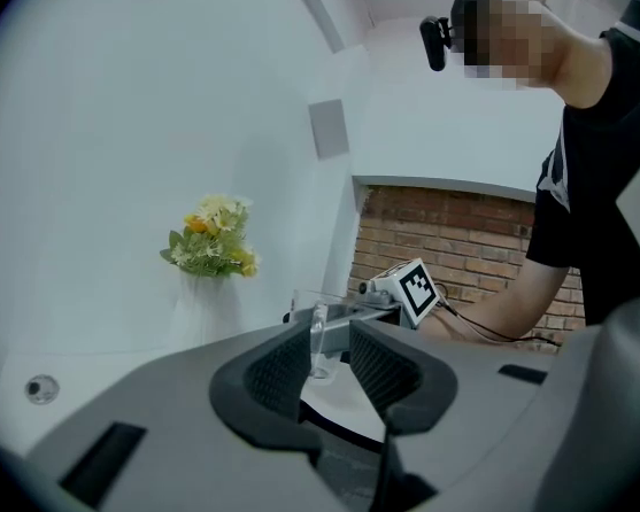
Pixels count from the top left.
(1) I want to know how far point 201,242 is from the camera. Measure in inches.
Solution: About 7.9 in from the camera.
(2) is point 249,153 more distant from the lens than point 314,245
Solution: no
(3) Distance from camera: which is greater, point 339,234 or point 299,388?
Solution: Point 339,234 lies farther out.
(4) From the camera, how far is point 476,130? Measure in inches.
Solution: 16.4 in, roughly.
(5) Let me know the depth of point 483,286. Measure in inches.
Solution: That's 19.9 in.
